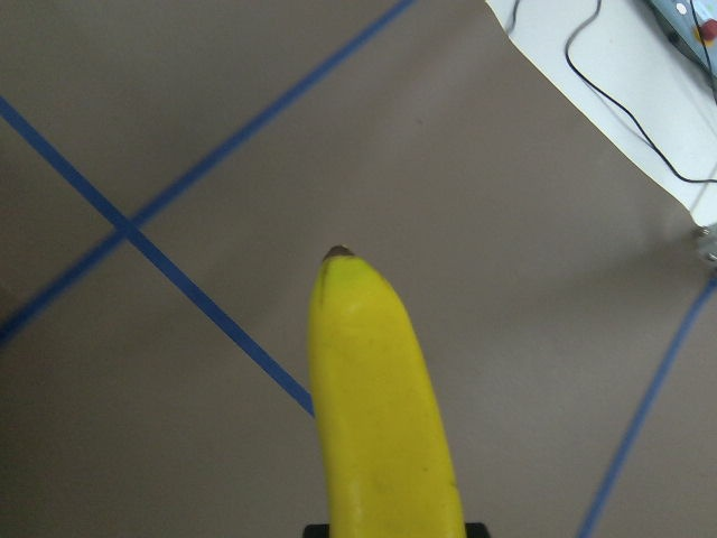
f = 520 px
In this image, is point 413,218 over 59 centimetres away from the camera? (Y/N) N.
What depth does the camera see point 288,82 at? About 45.6 centimetres.
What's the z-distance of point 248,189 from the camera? About 41.6 centimetres.
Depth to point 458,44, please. About 51.6 centimetres.
